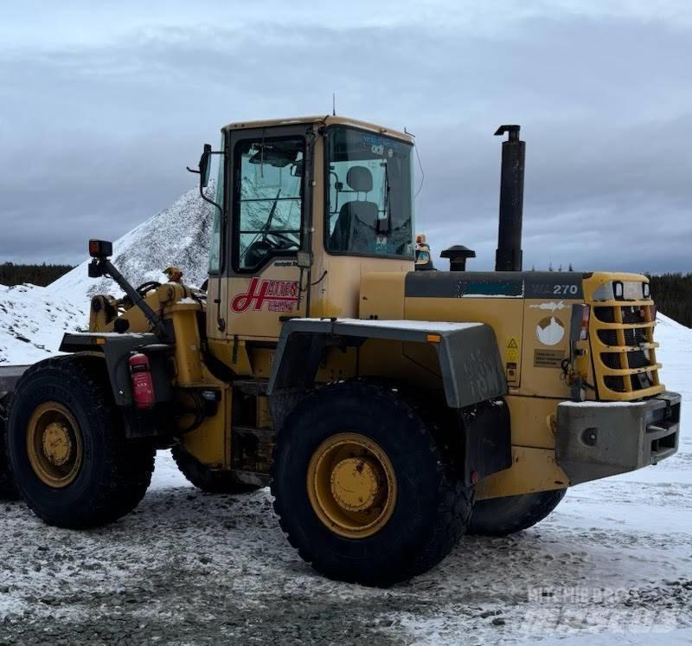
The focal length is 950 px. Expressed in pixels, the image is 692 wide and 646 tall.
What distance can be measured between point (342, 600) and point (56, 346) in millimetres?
13627

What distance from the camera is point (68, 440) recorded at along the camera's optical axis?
278 inches

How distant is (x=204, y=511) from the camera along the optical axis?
7.58 m

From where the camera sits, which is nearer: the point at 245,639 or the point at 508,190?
the point at 245,639

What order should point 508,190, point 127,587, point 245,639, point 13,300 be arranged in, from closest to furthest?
point 245,639, point 127,587, point 508,190, point 13,300

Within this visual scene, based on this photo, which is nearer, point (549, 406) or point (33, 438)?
point (549, 406)

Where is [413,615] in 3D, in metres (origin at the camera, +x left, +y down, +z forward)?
(-0.36, 1.57, 5.10)

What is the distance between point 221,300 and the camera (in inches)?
266

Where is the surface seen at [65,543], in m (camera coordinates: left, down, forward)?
(1.95, 1.53, 6.57)

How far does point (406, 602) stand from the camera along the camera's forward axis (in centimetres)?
533

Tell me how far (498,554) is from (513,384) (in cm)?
134

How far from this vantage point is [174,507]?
7.73m

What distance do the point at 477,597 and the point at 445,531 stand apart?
449 mm

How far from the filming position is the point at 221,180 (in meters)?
6.71

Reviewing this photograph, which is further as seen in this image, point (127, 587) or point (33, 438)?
point (33, 438)

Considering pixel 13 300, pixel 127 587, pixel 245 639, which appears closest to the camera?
pixel 245 639

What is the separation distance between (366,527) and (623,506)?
3.06m

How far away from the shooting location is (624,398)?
5.54 metres

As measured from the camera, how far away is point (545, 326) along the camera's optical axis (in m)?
5.69

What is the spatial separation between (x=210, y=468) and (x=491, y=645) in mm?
2825

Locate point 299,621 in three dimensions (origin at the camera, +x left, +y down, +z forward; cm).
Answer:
(24, 157, 500)

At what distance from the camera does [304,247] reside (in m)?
6.20

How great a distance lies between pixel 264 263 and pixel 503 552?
2562 mm
